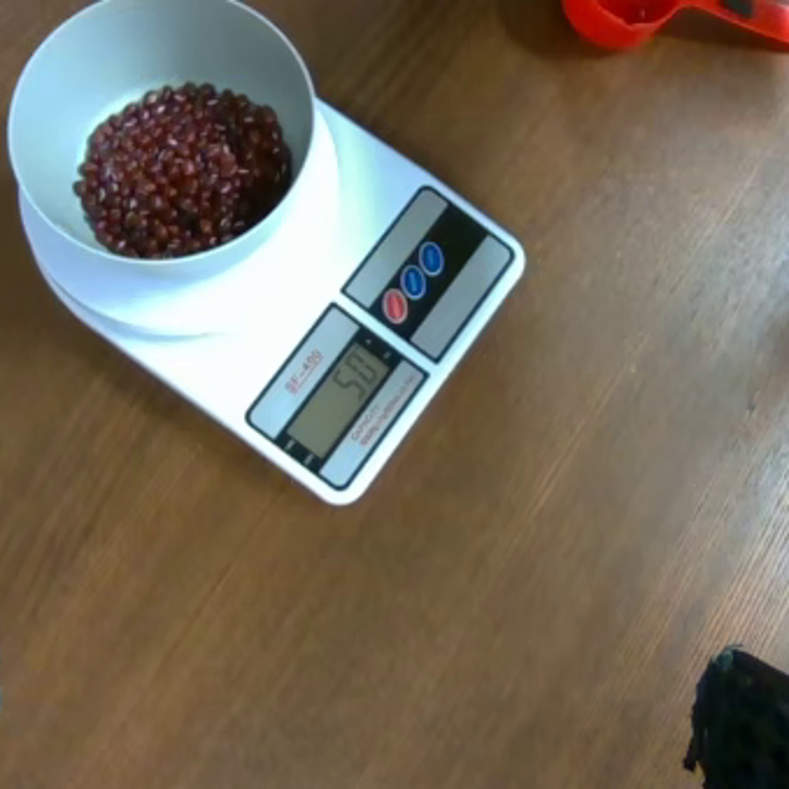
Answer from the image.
**Question:** Is my end effector aligned on the display located at 352,382 inside 3.1 cm? Answer in JSON.
**Answer:** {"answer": false}

**Question:** Operator question: is the bowl located at 131,47 to the gripper's left in this view? Answer in JSON.
**Answer:** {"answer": true}

**Question:** How far must I translate sideways so my jaws align with the scale located at 306,345 in cm? Answer in JSON. Positive means right.
**Answer:** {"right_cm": -2.3}

**Question:** How far forward, along the gripper's axis, is the bowl located at 131,47 from the tips of the jaws in cm? Answer in JSON.
**Answer:** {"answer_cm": 28.9}

**Question:** Question for the scene: gripper goes 10 cm ahead in its facing direction — is the display located at 352,382 still beyond it? Answer in JSON.
**Answer:** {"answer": true}

**Question:** Would a 50 cm advance of the TCP along its approach vector fall short of the scale located at 306,345? Answer in JSON.
**Answer:** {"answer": false}

